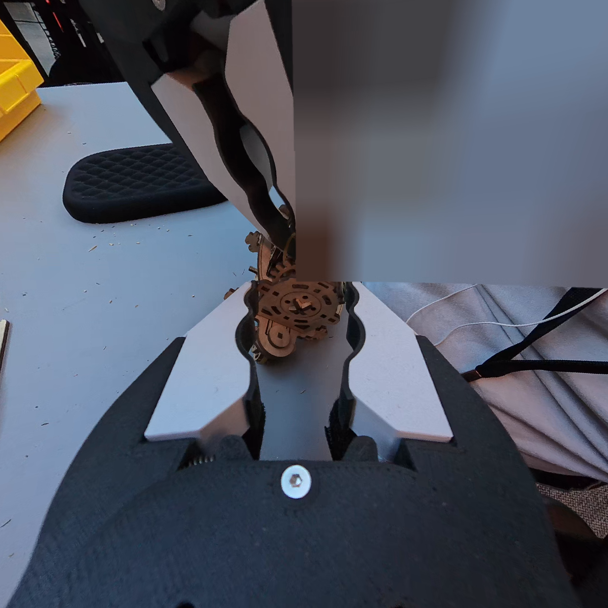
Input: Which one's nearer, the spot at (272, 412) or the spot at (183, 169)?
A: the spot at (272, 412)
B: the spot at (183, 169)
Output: A
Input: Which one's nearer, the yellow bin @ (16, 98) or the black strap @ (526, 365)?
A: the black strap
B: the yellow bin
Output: A
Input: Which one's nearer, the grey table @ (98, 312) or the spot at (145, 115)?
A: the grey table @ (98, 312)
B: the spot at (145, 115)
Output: A
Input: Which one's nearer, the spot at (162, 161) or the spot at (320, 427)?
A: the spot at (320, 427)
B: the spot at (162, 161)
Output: A
